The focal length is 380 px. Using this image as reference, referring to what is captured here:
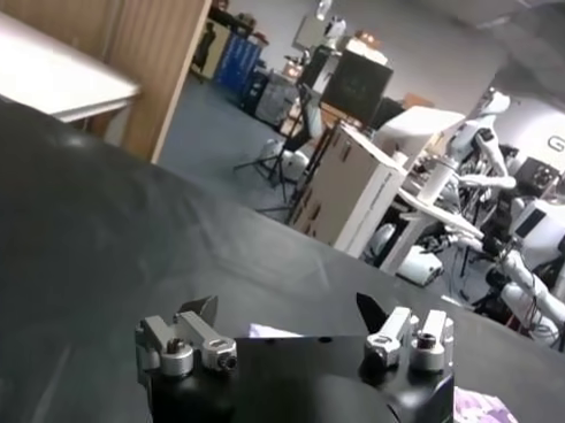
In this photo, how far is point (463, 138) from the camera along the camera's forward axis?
9.127 feet

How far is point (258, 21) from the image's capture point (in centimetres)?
660.7

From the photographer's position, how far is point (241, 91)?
22.730 feet

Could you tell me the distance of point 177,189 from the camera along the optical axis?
55.6 cm

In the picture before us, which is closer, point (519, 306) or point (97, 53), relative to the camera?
point (97, 53)

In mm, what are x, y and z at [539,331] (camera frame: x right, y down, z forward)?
(1350, 632, 1999)

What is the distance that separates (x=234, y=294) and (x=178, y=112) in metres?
4.28

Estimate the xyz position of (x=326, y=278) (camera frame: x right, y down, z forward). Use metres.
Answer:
(0.061, 0.094, 0.531)

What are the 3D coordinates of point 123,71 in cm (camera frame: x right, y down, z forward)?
(-51.3, -45.0, 120.3)

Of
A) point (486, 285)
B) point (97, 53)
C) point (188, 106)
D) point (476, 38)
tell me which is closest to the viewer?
point (97, 53)

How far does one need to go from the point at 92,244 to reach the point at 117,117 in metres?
0.85

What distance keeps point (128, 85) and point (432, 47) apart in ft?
21.27

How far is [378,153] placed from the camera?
1454mm

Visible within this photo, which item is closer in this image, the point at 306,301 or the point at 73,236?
the point at 73,236

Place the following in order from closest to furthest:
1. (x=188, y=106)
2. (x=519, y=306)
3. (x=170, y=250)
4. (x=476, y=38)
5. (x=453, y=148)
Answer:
(x=170, y=250)
(x=519, y=306)
(x=453, y=148)
(x=188, y=106)
(x=476, y=38)

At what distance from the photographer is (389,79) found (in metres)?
2.09

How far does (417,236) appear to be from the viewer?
5.230 feet

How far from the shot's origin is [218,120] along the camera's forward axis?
487.7 centimetres

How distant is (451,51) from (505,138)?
1743 mm

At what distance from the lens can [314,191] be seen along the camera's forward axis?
1.91 meters

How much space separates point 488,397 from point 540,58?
734.3 centimetres

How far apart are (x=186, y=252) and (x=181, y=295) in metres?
0.08

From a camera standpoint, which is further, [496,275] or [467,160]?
[467,160]
